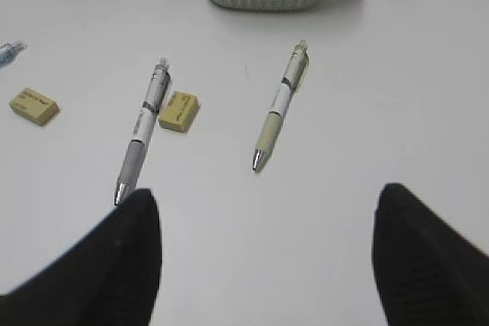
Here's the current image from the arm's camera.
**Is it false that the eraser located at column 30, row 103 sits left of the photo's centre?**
no

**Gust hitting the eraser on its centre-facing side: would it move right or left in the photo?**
left

